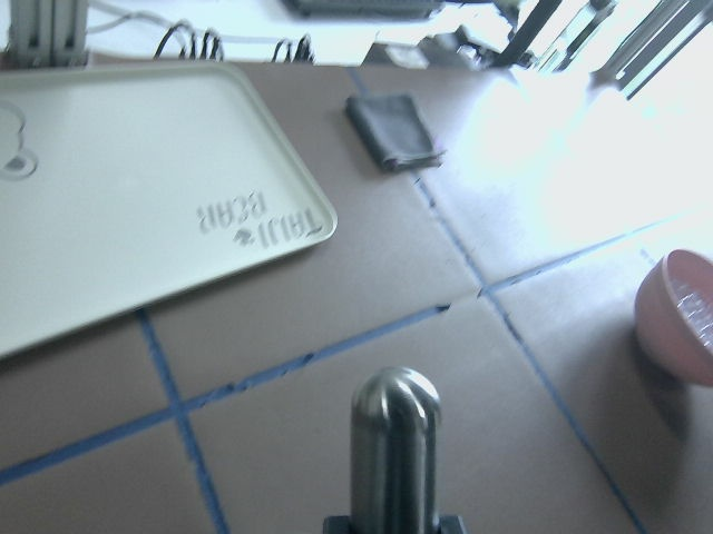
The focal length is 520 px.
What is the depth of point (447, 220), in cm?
65.7
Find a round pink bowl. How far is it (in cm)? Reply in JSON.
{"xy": [672, 336], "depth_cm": 60.4}
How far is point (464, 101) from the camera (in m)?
0.840
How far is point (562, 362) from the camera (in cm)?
60.2
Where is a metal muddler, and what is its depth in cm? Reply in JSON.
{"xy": [397, 405], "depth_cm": 12.5}
